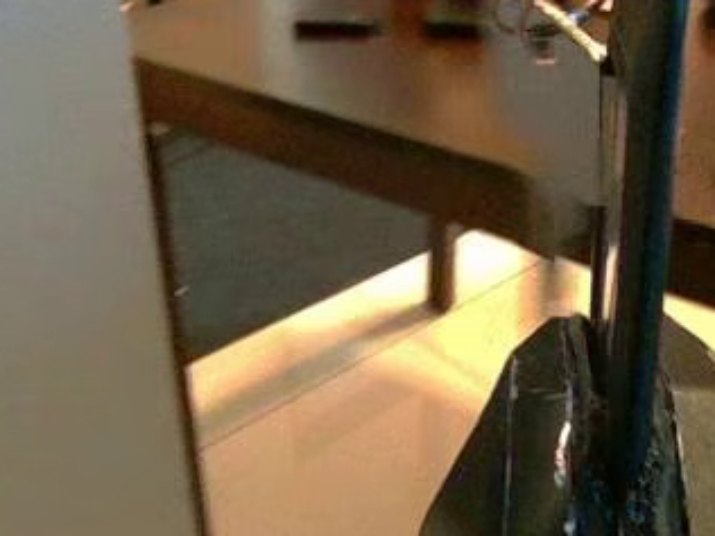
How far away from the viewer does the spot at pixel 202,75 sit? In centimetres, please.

79.3 centimetres

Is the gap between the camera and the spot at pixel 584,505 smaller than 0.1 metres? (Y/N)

Y

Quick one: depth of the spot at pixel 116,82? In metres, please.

0.751 metres

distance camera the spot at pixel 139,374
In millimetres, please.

883 millimetres

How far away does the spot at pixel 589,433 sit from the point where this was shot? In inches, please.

3.1 inches

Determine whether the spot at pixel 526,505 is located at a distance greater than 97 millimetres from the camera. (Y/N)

N

